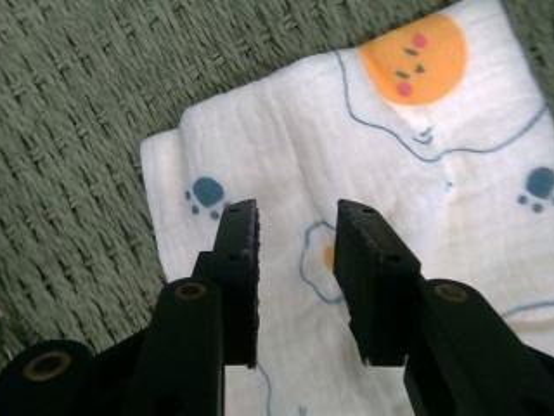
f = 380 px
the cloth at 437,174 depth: 5.1 inches
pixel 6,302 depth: 6.0 inches
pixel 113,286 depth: 6.2 inches
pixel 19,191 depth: 6.0 inches
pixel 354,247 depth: 3.6 inches
